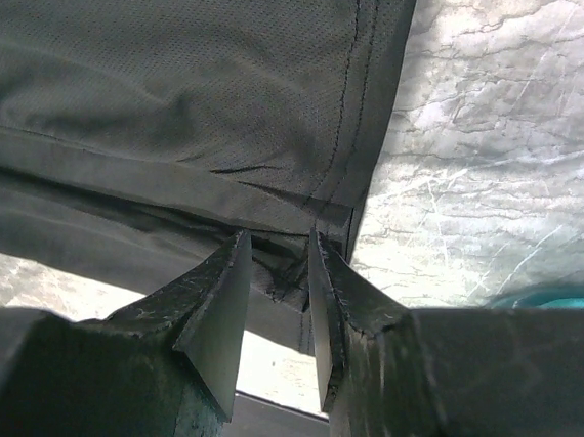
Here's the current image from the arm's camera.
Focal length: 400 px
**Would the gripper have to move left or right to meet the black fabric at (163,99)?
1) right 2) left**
2

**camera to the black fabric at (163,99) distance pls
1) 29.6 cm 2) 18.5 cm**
2

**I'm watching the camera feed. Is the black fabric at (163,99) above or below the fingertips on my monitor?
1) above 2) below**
1

